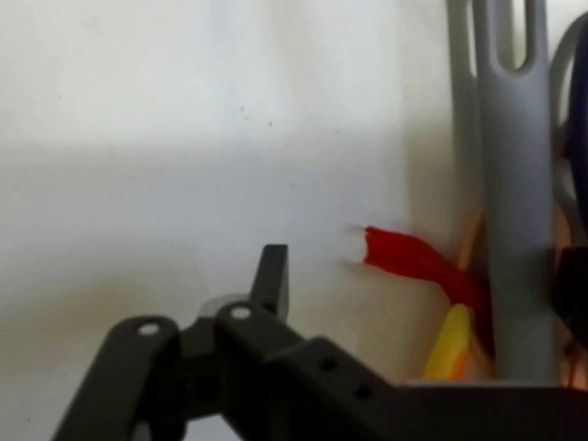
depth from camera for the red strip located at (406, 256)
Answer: 0.172 metres
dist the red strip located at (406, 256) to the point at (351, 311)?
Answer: 0.029 metres
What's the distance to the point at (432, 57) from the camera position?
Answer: 0.158 metres
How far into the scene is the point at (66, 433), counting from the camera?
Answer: 0.084 metres
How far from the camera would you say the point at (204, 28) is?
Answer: 0.163 metres
